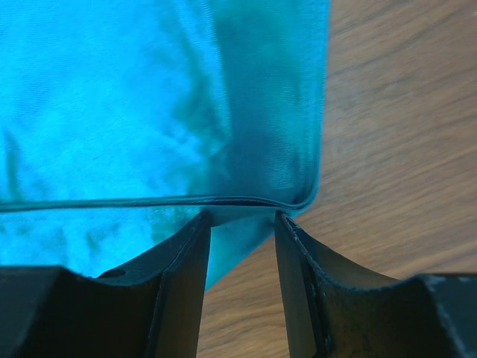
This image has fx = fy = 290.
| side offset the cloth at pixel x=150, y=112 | 4.0 cm to the left |
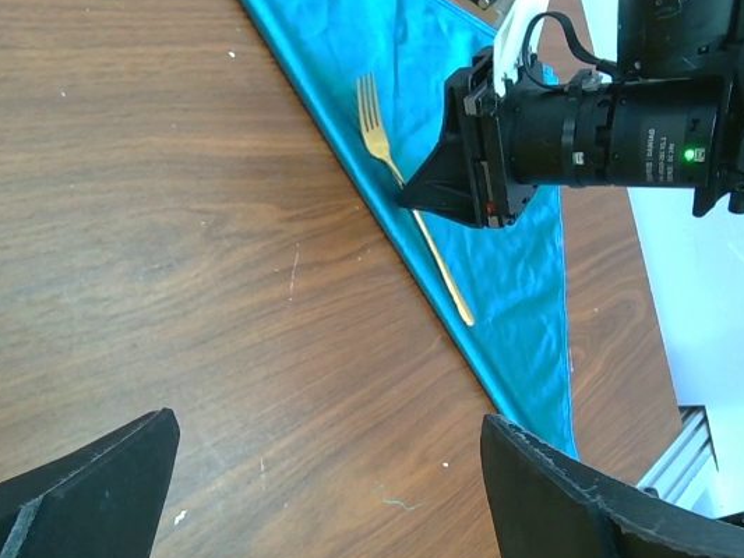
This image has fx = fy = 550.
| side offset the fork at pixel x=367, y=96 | 1.9 cm to the right |
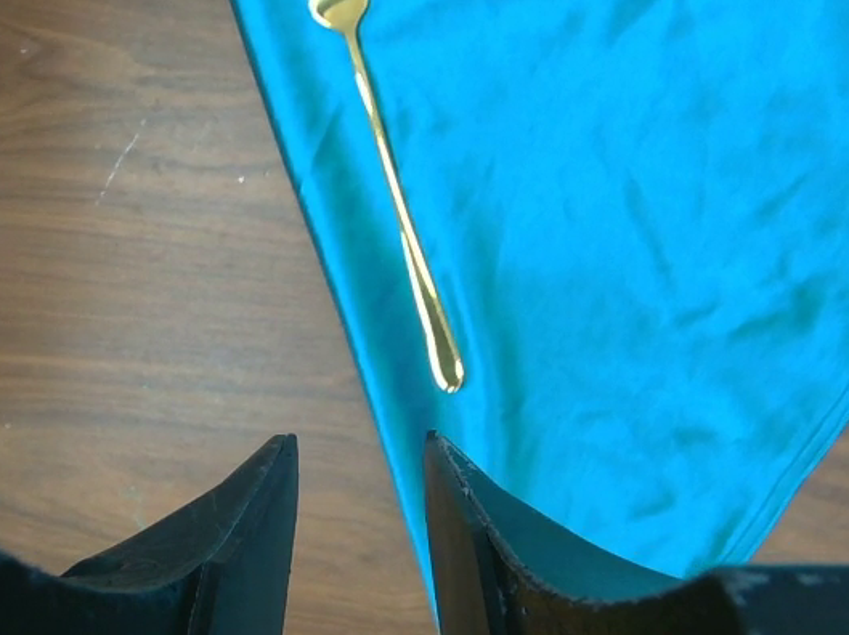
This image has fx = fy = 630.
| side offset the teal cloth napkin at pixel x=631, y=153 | 10.5 cm to the right |
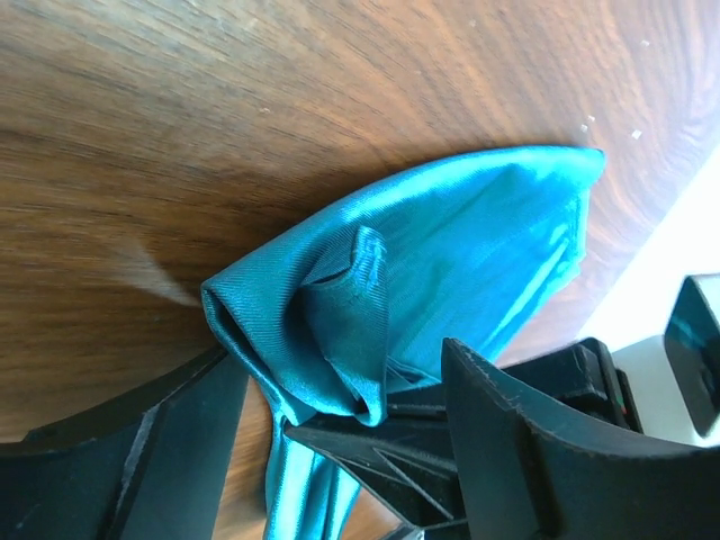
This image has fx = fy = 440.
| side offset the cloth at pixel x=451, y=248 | 4.8 cm to the right |
